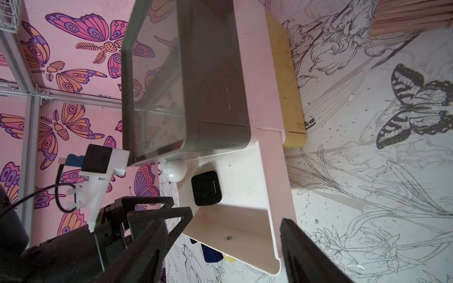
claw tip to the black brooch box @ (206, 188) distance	19.0 cm
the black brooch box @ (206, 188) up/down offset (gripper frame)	down by 11.0 cm
